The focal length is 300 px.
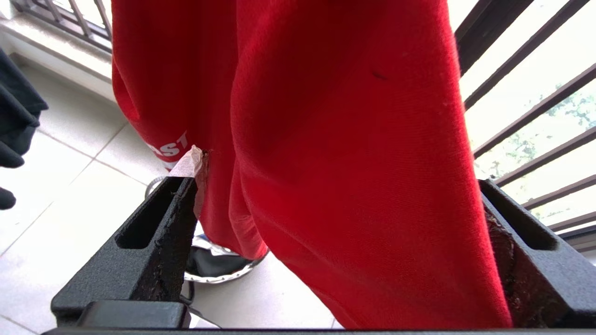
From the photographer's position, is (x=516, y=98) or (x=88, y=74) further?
(x=88, y=74)

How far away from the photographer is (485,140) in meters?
0.713

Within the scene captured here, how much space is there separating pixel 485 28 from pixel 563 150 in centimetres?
32.7

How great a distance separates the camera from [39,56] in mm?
1299

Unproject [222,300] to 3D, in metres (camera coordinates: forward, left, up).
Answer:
(1.062, 0.255, -0.464)

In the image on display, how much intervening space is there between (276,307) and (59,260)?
0.796 m

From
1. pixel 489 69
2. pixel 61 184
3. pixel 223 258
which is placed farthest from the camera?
pixel 61 184

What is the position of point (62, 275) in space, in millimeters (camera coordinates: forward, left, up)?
(1068, 817, -378)

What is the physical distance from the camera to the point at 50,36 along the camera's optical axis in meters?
1.243

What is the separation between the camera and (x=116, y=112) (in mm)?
1347

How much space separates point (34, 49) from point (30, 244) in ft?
2.620

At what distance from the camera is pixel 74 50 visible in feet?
3.960

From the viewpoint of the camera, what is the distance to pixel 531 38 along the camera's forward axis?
0.520 metres

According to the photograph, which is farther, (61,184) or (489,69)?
(61,184)

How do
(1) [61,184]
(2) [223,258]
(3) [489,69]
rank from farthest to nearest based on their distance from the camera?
1. (1) [61,184]
2. (2) [223,258]
3. (3) [489,69]

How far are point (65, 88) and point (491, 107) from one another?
166.9 centimetres

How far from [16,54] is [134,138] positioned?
65.7cm

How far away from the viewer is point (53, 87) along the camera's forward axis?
1.395m

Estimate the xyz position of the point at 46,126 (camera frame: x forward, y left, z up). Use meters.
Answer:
(1.305, 1.061, 0.175)

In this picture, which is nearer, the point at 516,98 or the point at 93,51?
the point at 516,98

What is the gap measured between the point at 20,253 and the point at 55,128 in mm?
524

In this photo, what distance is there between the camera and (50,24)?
1.246 meters

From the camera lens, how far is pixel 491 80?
0.591 meters
